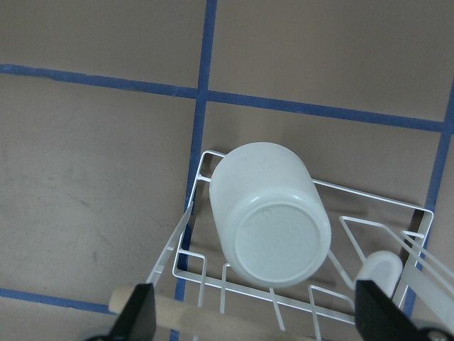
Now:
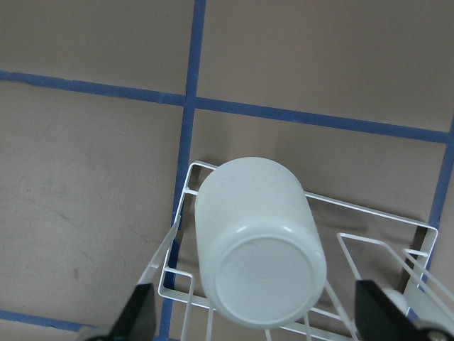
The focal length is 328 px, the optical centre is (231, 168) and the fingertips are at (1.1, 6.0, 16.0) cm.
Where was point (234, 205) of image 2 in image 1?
[248, 180]
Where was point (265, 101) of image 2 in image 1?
[272, 94]
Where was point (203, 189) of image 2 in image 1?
[218, 170]
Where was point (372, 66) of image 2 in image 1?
[371, 61]
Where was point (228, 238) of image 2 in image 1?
[244, 207]
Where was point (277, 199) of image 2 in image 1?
[286, 174]
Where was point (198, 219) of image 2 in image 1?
[215, 197]
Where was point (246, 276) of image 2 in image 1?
[261, 240]
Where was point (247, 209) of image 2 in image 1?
[260, 182]
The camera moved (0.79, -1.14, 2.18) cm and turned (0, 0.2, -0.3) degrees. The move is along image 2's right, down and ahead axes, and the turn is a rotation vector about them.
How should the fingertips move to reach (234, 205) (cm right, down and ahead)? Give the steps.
Match in image 1: (248, 180)
Lens distortion: small
Without the rotation = (248, 180) rotated by (0, -0.2, 0.3) degrees = (247, 180)
Shift in y = 180 - 205 = -25 px
Pixels from centre = 180 - 168 = 12 px
Depth = (focal length × move down - pixels from centre × move ahead) / shift = (328 × (-1.14) - 12 × 2.18) / (-25) = (-373.92 - 26.16) / (-25) = -400.08 / (-25) = 16.0 cm
Right of the camera = (x - centre x) × depth / focal length = (234 - 231) × 16.0 / 328 = 0.1 cm
Down from the camera = (y - centre y) × depth / focal length = (205 - 168) × 16.0 / 328 = 1.8 cm
From the fingertips = (right, down, depth) - fingertips = (0.1, 1.8, 16.0) - (1.1, 6.0, 16.0) = (-1.0, -4.2, 0.0) cm
Would the fingertips close on that exact spot? no
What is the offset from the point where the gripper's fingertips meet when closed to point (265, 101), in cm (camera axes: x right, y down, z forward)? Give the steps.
Match in image 1: (272, 94)
Lens distortion: small
Without the rotation = (272, 94) rotated by (0, -0.2, 0.3) degrees = (271, 94)
Shift in y = 94 - 101 = -7 px, too small to triangulate
Estimated depth ≈ 29.0 cm
Right of the camera = (x - centre x) × depth / focal length = (265 - 231) × 29.0 / 328 = 3.0 cm
Down from the camera = (y - centre y) × depth / focal length = (101 - 168) × 29.0 / 328 = -5.9 cm
From the fingertips = (right, down, depth) - fingertips = (3.0, -5.9, 29.0) - (1.1, 6.0, 16.0) = (1.9, -11.9, 13.0) cm
Would the fingertips close on that exact spot? no
